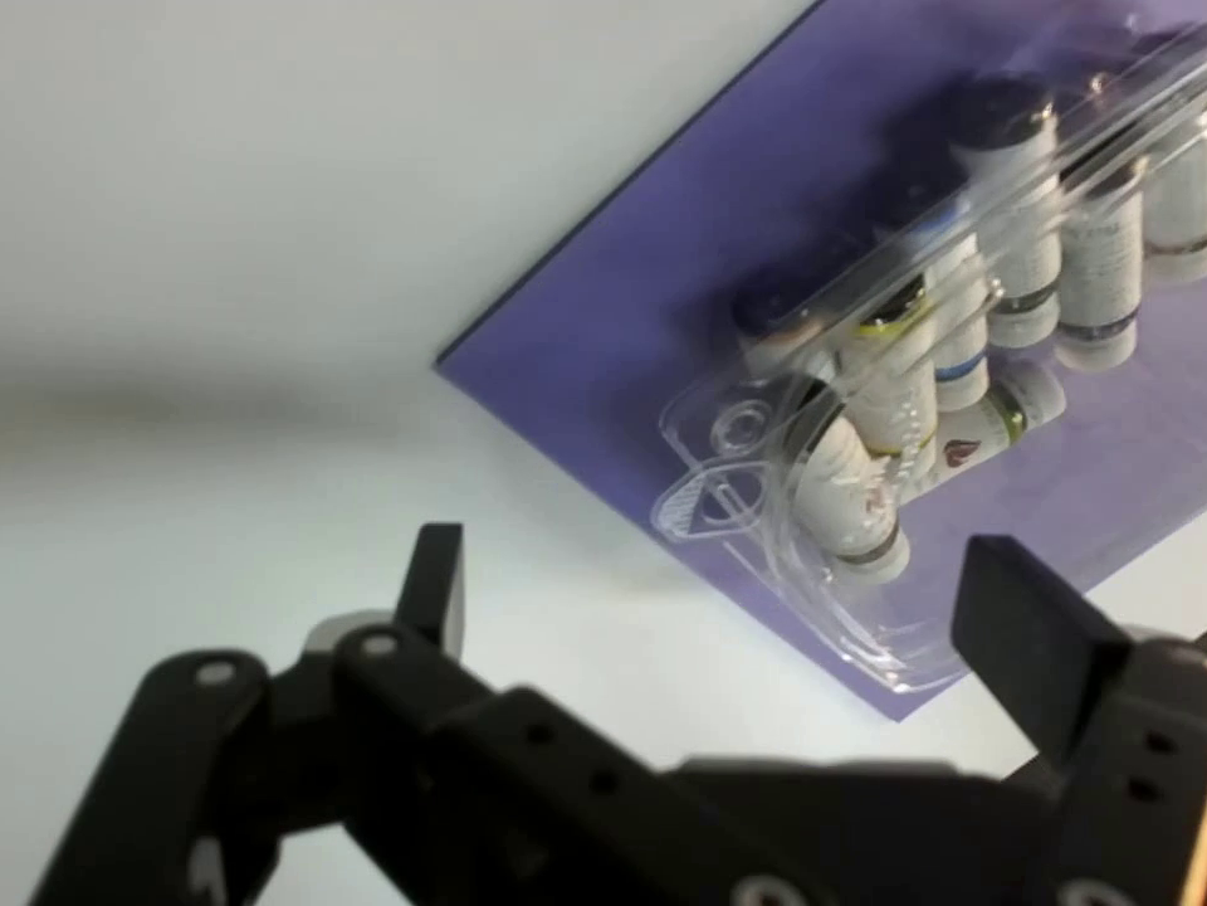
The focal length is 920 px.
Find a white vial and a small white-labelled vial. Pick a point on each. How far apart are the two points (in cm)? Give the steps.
White vial: pixel (1005, 136), depth ≈ 22.1 cm
Small white-labelled vial: pixel (1188, 193), depth ≈ 25.2 cm
Gap in the image plane ≈ 6.5 cm
Depth gap = 25.2 - 22.1 = 3.1 cm
Distance = √(gap in the image plane² + depth gap²) = √(6.5² + 3.1²) = 7.2 cm
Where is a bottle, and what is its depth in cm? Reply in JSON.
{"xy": [920, 209], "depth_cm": 23.3}
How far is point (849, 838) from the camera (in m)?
0.087
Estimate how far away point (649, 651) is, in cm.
35.1
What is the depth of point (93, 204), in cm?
19.1
